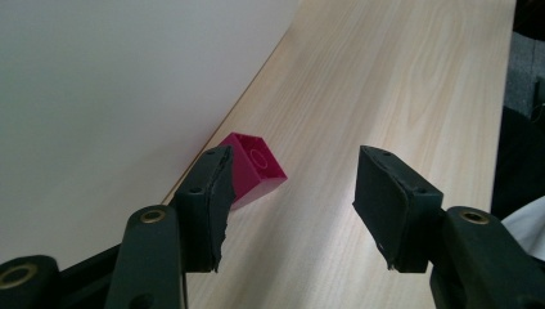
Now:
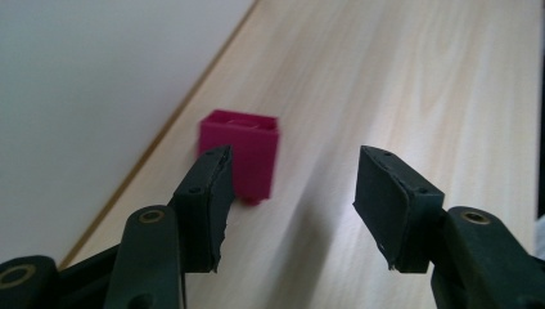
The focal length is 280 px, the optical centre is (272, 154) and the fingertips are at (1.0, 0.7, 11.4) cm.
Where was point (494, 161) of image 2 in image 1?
[461, 166]
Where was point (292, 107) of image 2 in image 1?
[309, 117]
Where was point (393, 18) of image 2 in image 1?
[390, 51]
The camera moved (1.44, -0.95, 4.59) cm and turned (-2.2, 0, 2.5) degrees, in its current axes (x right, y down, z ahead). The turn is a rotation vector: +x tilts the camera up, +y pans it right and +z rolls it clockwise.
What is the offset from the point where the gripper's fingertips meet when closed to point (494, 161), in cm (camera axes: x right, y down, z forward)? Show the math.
Same point in image 1: (461, 166)
Lens distortion: small
Corrected for the turn = (461, 166) rotated by (2.2, 0, -2.5) degrees = (461, 147)
Disparity in x = 461 - 494 = -33 px
Pixels from centre = 461 - 272 = 189 px
Depth = (focal length * move right - pixels from centre * move ahead) / disparity = (280 * 1.44 - 189 * 4.59) / (-33) = (403.2 - 867.51) / (-33) = -464.31 / (-33) = 14.1 cm
Right of the camera = (x - centre x) * depth / focal length = (494 - 272) * 14.1 / 280 = 11.2 cm
Down from the camera = (y - centre y) * depth / focal length = (161 - 154) * 14.1 / 280 = 0.4 cm
Offset = (right, down, depth) - fingertips = (11.2, 0.4, 14.1) - (1.0, 0.7, 11.4) = (10.2, -0.3, 2.7) cm
Would closing now pinch that exact spot? no
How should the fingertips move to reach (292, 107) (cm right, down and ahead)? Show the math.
Same point in image 1: (309, 117)
Lens distortion: small, but the shift is too small to rely on once the turn is undone
Depth ~ 14.9 cm
Right of the camera = (x - centre x) * depth / focal length = (292 - 272) * 14.9 / 280 = 1.1 cm
Down from the camera = (y - centre y) * depth / focal length = (107 - 154) * 14.9 / 280 = -2.5 cm
Offset = (right, down, depth) - fingertips = (1.1, -2.5, 14.9) - (1.0, 0.7, 11.4) = (0.1, -3.2, 3.5) cm
Would closing now pinch that exact spot? no
